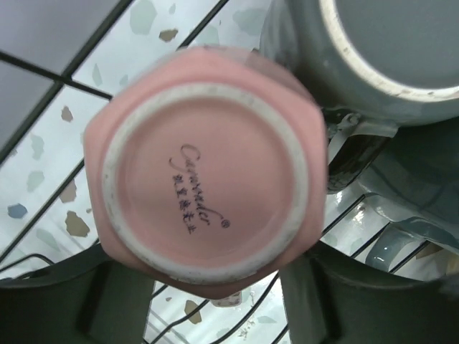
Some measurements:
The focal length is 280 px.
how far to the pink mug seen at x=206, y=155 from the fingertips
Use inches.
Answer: 3.5 in, roughly.
